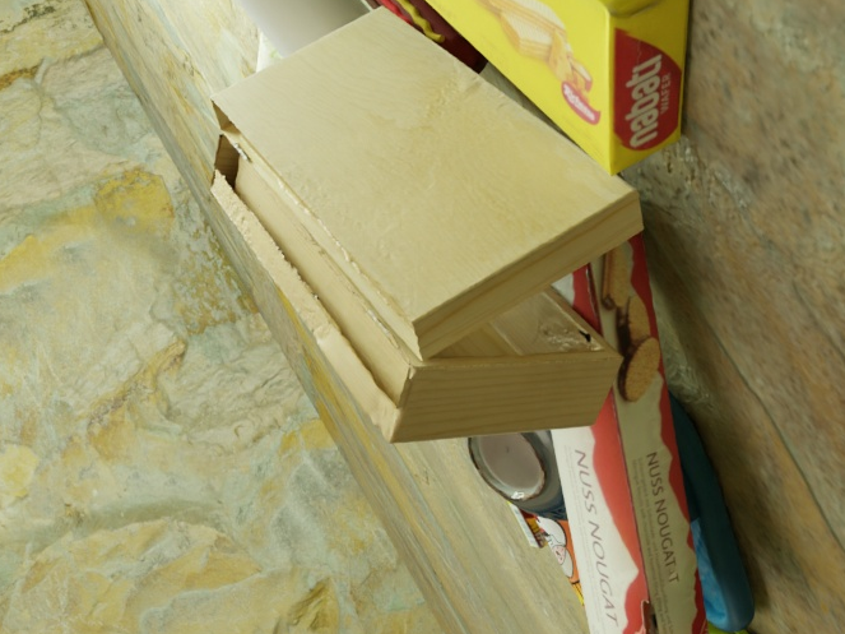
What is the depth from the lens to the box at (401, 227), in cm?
62.1
